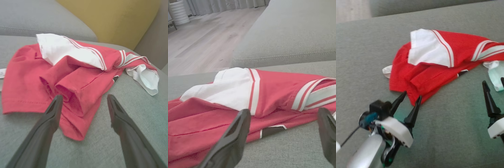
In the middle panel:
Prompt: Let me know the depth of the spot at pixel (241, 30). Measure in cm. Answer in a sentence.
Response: That's 224 cm.

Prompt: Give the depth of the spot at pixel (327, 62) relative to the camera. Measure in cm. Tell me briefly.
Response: 39 cm or so.

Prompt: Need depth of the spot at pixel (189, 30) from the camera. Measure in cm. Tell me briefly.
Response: Around 286 cm.

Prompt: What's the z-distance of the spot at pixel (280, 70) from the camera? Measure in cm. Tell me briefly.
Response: Depth: 40 cm.

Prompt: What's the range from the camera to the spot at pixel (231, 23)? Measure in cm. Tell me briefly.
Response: About 271 cm.

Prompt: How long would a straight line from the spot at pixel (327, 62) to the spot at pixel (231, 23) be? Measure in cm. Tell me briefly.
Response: About 252 cm.

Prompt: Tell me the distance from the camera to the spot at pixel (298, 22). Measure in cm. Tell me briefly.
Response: Estimated at 70 cm.

